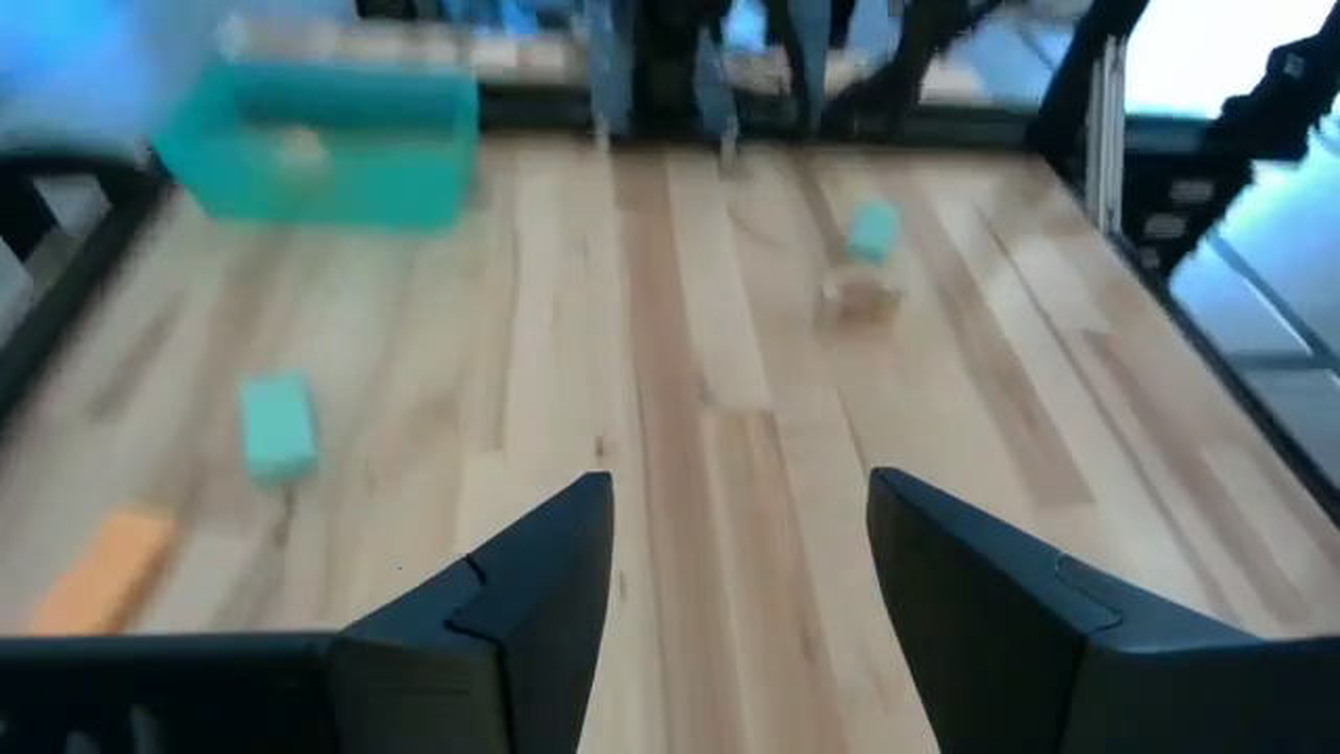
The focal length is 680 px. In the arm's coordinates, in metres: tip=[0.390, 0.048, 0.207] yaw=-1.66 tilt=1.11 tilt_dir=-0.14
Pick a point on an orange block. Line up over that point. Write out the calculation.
Orange block: at (95, 597)
Going straight down, the gripper lands: below the picture
Offset right in the picture ~ -0.225 m
Offset up in the picture ~ 0.060 m
Picture right, in the arm's axes = (cos(yaw), sin(yaw)) = (cos(-1.66), sin(-1.66)) = (-0.089, -0.996)
Picture up, in the arm's axes = (-sin(yaw), cos(yaw)) = (0.996, -0.089)
Move = offset right * picture right + offset up * picture up = -0.225 * (-0.089, -0.996) + 0.060 * (0.996, -0.089) = (0.080, 0.219) m
Goal = tip + move = (0.390, 0.048) + (0.080, 0.219) = (0.470, 0.267) m
Distance to move = sqrt(0.080**2 + 0.219**2) = 0.233 m
Lined up already (within 0.02 m)? 0.233 >= 0.02, so no
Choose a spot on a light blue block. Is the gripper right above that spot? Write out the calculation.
Light blue block: at (872, 237)
Going straight down, the gripper lands: below the picture
Offset right in the picture ~ 0.153 m
Offset up in the picture ~ 0.366 m
Picture right, in the arm's axes = (cos(yaw), sin(yaw)) = (cos(-1.66), sin(-1.66)) = (-0.089, -0.996)
Picture up, in the arm's axes = (-sin(yaw), cos(yaw)) = (0.996, -0.089)
Move = offset right * picture right + offset up * picture up = 0.153 * (-0.089, -0.996) + 0.366 * (0.996, -0.089) = (0.351, -0.185) m
Goal = tip + move = (0.390, 0.048) + (0.351, -0.185) = (0.741, -0.137) m
Distance to move = sqrt(0.351**2 + (-0.185)**2) = 0.397 m
Lined up (within 0.02 m)? 0.397 >= 0.02, so no
